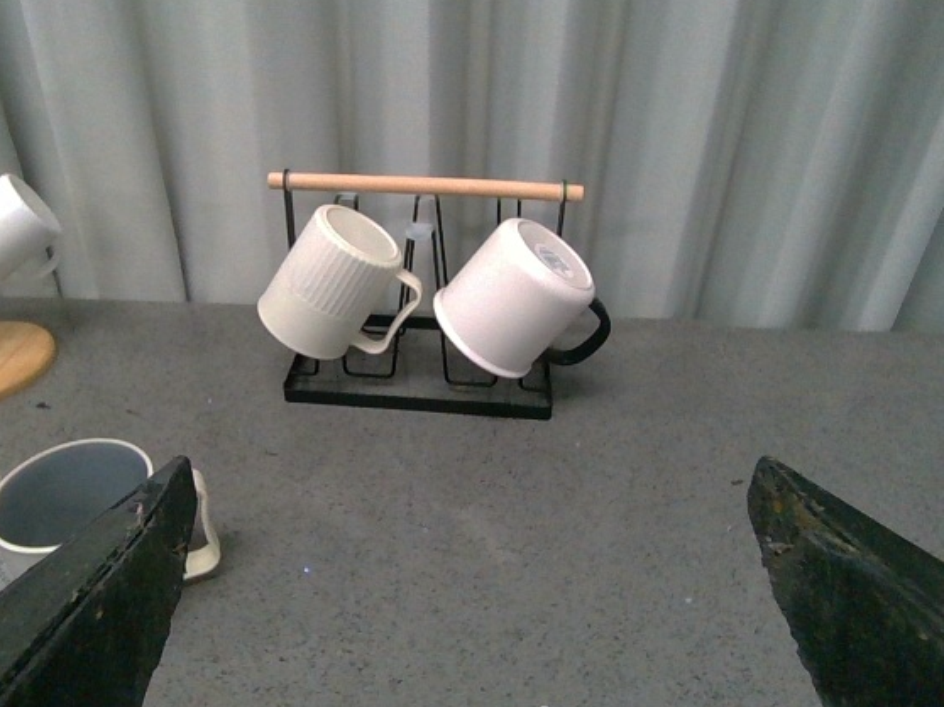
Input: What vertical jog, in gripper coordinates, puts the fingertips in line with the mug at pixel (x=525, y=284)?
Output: down: 14.1 cm
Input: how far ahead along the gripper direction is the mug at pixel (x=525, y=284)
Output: 34.0 cm
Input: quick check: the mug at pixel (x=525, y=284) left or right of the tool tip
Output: right
